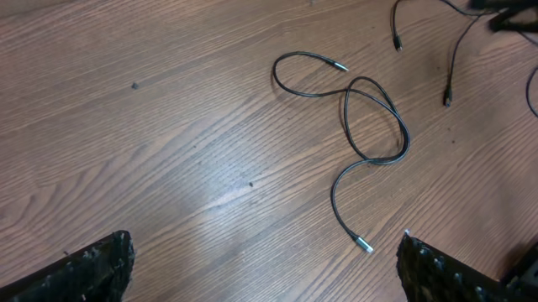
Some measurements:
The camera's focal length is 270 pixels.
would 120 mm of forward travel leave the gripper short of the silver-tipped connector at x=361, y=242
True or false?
True

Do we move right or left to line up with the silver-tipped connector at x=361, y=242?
Right

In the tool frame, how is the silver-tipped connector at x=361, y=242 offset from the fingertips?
146 mm to the right, then 247 mm down, then 254 mm forward

